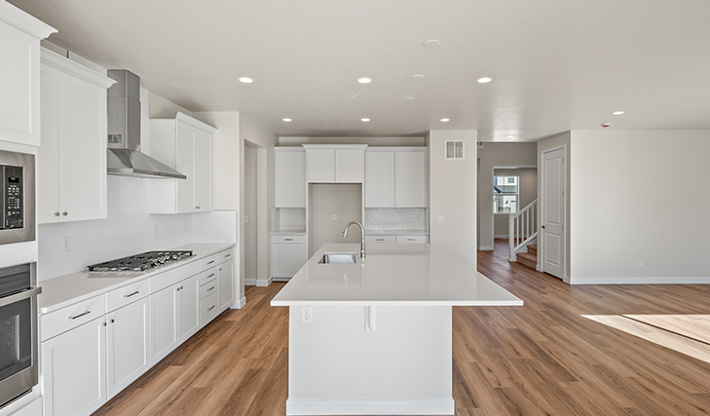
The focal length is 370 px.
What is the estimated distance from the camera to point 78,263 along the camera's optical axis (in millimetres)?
3022

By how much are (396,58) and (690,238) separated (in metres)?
6.24

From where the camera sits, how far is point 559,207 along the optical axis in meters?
6.43

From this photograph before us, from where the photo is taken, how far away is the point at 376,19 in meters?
2.28

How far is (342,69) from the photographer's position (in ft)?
10.5

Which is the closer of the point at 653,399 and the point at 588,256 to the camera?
the point at 653,399

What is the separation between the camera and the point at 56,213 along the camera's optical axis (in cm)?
244

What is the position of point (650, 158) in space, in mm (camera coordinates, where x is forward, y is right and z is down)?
(5961, 4845, -817)

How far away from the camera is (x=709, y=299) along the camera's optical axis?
508 centimetres

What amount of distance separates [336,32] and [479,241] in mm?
8779

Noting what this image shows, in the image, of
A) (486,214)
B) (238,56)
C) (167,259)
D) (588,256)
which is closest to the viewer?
(238,56)

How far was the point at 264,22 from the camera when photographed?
2.34m

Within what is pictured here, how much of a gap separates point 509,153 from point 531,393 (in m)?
8.48

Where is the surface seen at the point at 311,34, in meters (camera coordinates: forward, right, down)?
(2.50, -0.29, -1.17)

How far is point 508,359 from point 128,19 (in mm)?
3849

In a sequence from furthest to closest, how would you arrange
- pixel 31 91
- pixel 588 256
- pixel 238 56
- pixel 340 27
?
pixel 588 256 → pixel 238 56 → pixel 340 27 → pixel 31 91

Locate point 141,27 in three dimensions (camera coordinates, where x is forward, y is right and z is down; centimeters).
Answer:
(244, -138, -117)

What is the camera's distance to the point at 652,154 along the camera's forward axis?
5955mm

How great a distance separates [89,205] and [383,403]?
2451mm

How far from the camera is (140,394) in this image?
278 centimetres

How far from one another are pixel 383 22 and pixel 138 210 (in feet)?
9.78

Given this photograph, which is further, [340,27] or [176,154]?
[176,154]

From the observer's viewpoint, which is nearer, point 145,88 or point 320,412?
point 320,412
